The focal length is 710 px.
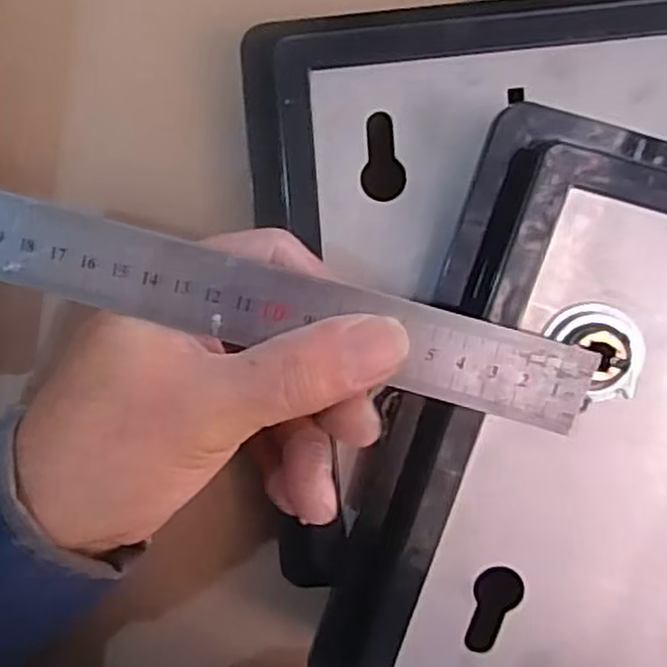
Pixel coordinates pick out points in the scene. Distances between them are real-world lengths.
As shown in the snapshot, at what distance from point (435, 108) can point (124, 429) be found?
0.518ft

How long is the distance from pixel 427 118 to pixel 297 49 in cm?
5.3

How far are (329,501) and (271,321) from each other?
0.195 ft

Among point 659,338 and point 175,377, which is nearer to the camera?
point 175,377

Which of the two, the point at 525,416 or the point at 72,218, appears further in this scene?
the point at 525,416

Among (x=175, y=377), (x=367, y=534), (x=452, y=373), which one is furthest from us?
(x=367, y=534)

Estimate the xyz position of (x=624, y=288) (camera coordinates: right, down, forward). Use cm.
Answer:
(8.9, -1.4, 23.5)

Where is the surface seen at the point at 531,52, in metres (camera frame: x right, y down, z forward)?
(0.069, -0.100, 0.262)

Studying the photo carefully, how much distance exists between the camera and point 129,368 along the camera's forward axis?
206 mm

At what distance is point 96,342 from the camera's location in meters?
0.210

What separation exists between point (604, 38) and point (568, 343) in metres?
0.114

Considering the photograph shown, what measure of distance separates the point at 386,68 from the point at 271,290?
0.324ft

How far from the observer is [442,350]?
0.226m

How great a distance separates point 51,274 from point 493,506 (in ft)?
0.531

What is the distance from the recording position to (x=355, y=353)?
21.0cm

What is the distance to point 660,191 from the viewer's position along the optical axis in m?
0.233

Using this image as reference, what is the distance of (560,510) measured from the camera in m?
0.245

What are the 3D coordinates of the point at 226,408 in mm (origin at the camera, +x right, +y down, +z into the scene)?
(-32, 22, 205)

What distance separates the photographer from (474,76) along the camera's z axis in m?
0.260

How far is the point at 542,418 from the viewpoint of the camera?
232 millimetres

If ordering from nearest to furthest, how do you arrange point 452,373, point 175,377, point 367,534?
point 175,377 < point 452,373 < point 367,534

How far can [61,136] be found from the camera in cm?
29.3

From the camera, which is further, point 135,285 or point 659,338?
point 659,338
